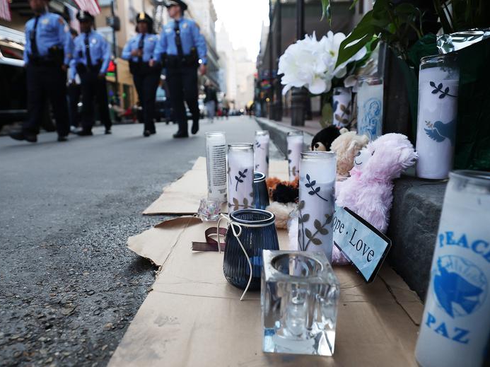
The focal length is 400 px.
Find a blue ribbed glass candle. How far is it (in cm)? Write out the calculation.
Pixel: (252, 245)
Edges: (237, 287), (258, 209)
Apparent size = sqrt((258 - 237)^2 + (287 - 209)^2) = 81 px
True size: about 11.0 cm
Depth = focal length * true size / apparent size = 400 * 11.0 / 81 = 54.3 cm
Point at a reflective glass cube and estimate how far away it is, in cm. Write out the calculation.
Pixel: (298, 302)
Edges: (293, 251), (304, 353)
Apparent size = sqrt((304 - 293)^2 + (353 - 251)^2) = 103 px
True size: about 11.0 cm
Depth = focal length * true size / apparent size = 400 * 11.0 / 103 = 42.7 cm
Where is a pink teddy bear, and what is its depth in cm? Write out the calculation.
Pixel: (376, 178)
Edges: (334, 257), (399, 134)
Apparent size = sqrt((399 - 334)^2 + (257 - 134)^2) = 139 px
True size: about 21.5 cm
Depth = focal length * true size / apparent size = 400 * 21.5 / 139 = 61.9 cm
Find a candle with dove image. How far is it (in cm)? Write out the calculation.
Pixel: (437, 115)
Edges: (433, 177), (440, 56)
Apparent size = sqrt((440 - 433)^2 + (177 - 56)^2) = 121 px
True size: about 17.5 cm
Depth = focal length * true size / apparent size = 400 * 17.5 / 121 = 57.9 cm
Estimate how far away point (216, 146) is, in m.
0.897
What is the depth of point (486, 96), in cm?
56.0
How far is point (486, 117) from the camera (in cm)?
57.8
